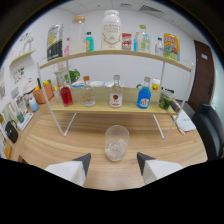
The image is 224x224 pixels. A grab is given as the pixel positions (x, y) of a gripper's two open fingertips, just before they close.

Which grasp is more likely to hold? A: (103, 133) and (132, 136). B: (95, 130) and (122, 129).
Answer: A

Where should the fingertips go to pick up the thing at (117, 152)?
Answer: [[102, 138], [131, 139]]

